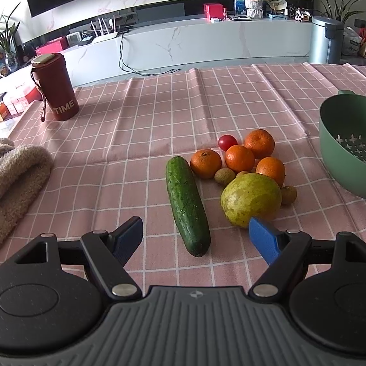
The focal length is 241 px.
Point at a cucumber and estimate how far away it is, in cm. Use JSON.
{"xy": [187, 204], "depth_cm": 26.9}
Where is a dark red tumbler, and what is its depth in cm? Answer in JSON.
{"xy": [56, 87], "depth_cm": 45.5}
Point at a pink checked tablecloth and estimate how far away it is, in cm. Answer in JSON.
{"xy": [137, 128], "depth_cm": 44.8}
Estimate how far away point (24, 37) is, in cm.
149.7
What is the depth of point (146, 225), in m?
0.294
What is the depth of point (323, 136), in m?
0.285
